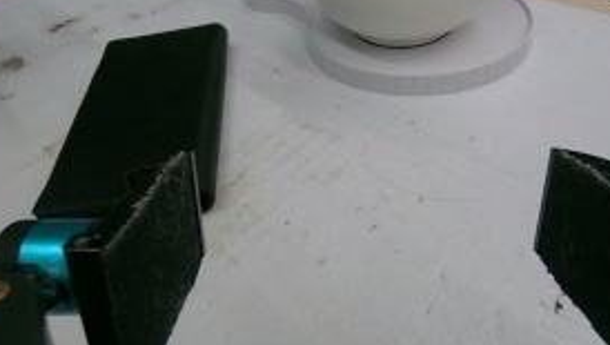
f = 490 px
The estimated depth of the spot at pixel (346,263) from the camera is 22.4 cm.
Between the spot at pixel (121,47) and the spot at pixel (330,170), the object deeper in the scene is the spot at pixel (121,47).
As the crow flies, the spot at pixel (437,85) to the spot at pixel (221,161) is 14.4 cm.
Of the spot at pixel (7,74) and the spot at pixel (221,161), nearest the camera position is the spot at pixel (221,161).
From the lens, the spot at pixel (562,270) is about 9.8 cm away.
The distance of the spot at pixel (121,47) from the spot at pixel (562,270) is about 35.7 cm.
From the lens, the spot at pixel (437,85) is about 31.1 cm away.
